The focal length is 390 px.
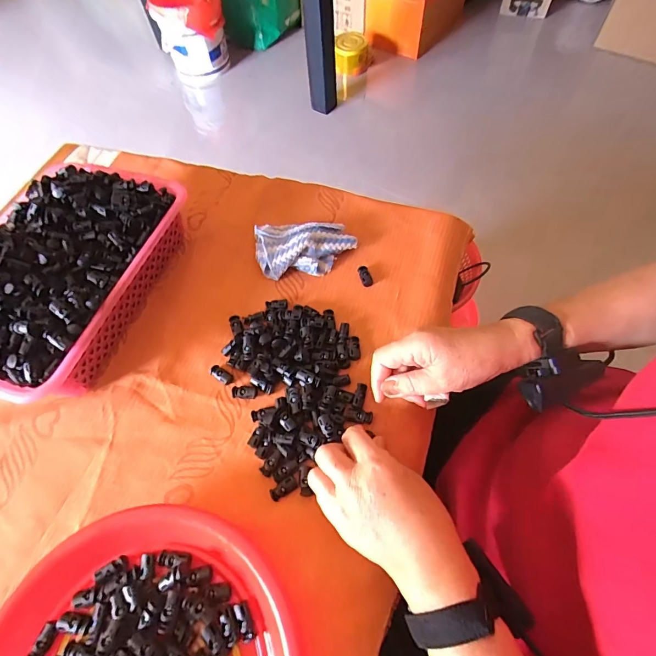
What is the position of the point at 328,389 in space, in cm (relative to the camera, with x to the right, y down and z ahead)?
(0.1, 6.5, 40.8)

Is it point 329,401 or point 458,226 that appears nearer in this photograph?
point 329,401

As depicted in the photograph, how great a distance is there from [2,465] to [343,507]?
0.37 m

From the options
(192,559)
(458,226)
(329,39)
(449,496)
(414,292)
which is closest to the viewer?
(192,559)

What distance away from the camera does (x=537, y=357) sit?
1.164ft

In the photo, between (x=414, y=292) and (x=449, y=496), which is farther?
(x=414, y=292)

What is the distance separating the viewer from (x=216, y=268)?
20.22 inches

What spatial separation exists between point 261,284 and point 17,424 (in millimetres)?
310

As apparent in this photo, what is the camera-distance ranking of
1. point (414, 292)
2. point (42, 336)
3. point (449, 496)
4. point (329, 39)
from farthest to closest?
point (329, 39) > point (414, 292) > point (449, 496) > point (42, 336)

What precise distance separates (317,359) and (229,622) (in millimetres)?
246

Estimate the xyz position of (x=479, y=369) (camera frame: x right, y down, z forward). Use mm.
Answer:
(134, 37, 340)

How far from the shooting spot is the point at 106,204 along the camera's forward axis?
46.5 centimetres

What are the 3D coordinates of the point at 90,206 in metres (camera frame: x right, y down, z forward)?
(-0.279, -0.143, 0.453)

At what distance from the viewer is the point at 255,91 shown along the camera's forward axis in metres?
1.69

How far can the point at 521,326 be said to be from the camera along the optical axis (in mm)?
354

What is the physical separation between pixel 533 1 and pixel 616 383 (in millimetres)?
2153

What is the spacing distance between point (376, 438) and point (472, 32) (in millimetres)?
2087

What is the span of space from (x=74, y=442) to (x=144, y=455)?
8.3cm

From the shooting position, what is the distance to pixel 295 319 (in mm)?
451

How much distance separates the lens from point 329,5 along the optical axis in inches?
42.89

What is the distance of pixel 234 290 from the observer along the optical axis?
496 mm

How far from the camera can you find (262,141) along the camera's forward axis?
6.340 feet
